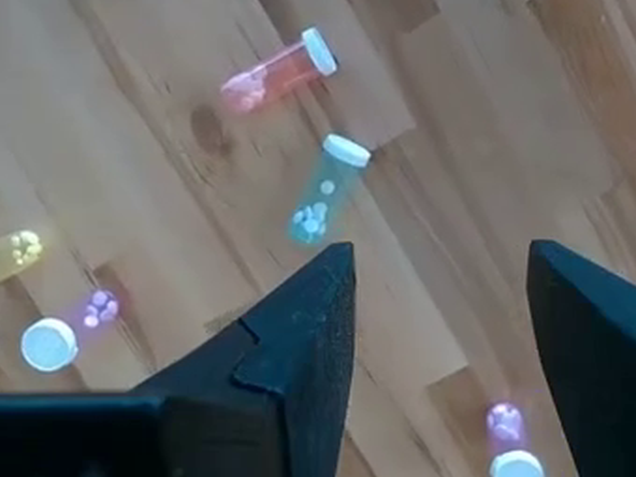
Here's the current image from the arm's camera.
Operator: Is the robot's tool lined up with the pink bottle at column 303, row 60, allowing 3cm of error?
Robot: nope
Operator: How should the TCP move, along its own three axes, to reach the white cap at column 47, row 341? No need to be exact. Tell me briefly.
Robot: It's 21cm left, 16cm down and 19cm forward in the gripper's frame.
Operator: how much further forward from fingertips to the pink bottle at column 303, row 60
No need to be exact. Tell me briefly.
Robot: I'd say 25cm.
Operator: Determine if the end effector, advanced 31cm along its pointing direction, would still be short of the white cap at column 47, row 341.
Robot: nope
